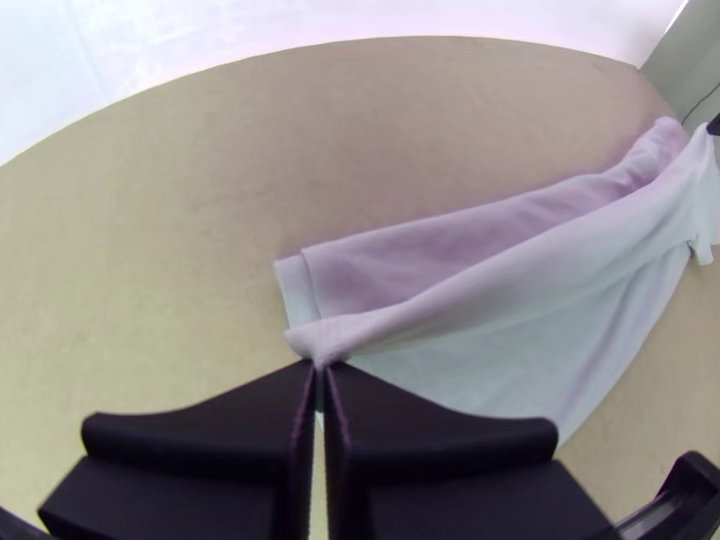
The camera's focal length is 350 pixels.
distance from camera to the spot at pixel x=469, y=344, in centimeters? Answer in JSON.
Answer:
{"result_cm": 19.3}
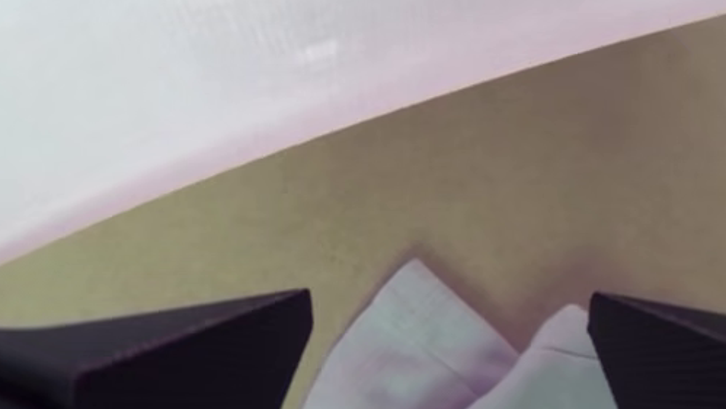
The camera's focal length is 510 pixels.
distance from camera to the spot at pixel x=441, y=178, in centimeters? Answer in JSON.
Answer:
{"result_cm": 19.2}
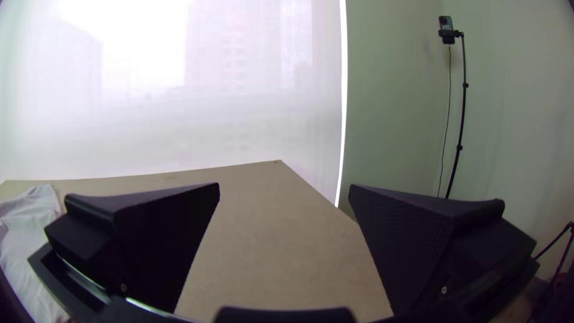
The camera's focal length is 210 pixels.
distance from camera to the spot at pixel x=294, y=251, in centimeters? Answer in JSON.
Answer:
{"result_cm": 26.7}
